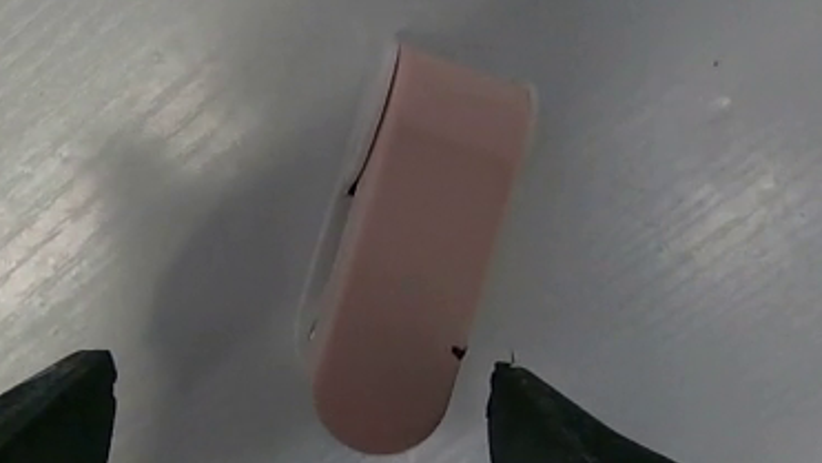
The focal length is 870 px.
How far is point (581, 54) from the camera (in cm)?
16.3
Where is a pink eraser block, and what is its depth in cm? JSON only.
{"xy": [406, 282], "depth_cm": 13.5}
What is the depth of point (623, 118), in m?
0.17
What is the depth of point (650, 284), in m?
0.17
